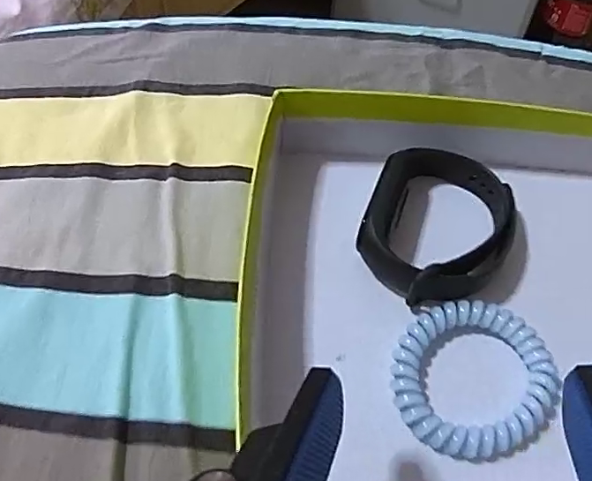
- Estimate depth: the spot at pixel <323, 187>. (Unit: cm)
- About 21.2 centimetres
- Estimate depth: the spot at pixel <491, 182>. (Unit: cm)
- About 19.8 centimetres
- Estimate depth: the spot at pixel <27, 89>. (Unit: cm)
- About 25.3 centimetres
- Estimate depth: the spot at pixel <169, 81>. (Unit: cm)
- About 25.1 centimetres
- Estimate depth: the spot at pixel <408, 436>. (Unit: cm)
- About 15.7 centimetres
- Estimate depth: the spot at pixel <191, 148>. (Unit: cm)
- About 22.6 centimetres
